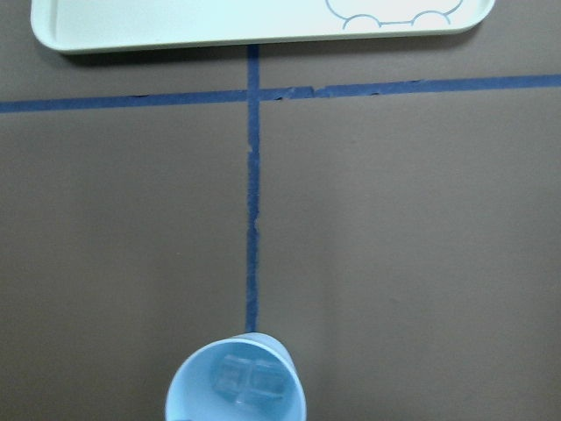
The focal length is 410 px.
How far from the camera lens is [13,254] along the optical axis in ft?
1.080

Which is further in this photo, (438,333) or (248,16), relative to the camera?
(248,16)

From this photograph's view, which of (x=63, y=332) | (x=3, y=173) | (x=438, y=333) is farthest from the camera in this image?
(x=3, y=173)

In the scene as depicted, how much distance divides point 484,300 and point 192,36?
31.0cm

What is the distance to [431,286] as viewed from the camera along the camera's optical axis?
0.992ft

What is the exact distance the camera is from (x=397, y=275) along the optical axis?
0.305m

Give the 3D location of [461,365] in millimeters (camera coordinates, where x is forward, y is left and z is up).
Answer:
(294, -131, -113)

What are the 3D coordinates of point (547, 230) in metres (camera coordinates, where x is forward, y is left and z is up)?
(0.302, -0.198, -0.016)

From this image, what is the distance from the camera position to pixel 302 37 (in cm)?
32.5

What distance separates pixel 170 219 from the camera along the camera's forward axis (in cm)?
32.3

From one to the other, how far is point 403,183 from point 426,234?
4.2 cm

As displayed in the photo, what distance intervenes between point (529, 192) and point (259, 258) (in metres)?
0.210

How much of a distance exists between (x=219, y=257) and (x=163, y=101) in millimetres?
138

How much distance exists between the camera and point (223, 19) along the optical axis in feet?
1.112

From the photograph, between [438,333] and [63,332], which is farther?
[63,332]

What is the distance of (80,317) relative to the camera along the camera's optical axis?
0.319 metres

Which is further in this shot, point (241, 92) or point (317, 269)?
point (241, 92)

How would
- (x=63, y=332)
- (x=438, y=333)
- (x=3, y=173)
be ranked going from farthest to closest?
(x=3, y=173) > (x=63, y=332) > (x=438, y=333)

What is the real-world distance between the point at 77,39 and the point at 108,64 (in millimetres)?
34

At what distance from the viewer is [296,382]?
0.221 metres

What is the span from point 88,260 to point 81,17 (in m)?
0.208

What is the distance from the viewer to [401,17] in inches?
12.92

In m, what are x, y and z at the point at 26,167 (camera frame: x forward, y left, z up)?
(0.338, 0.213, 0.035)
